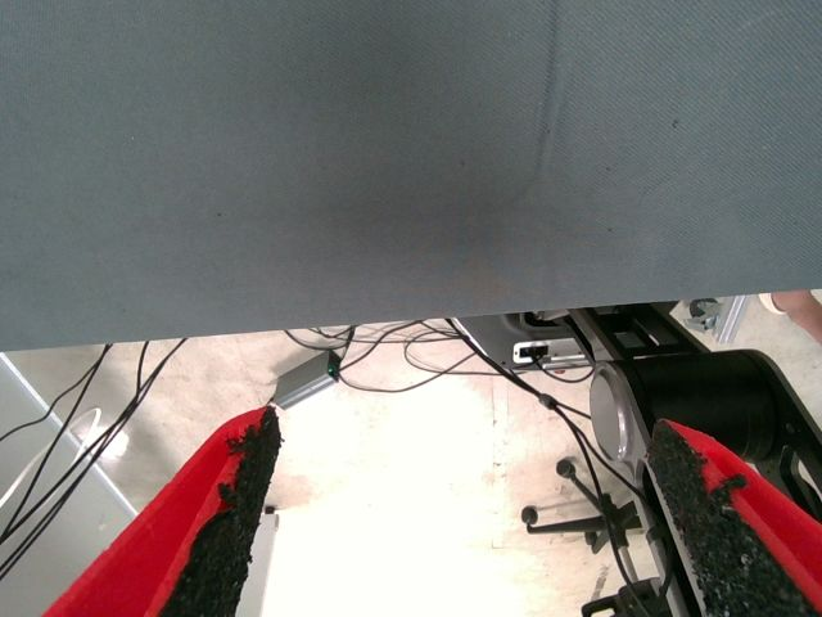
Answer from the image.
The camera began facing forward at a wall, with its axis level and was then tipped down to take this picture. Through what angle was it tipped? approx. 52°
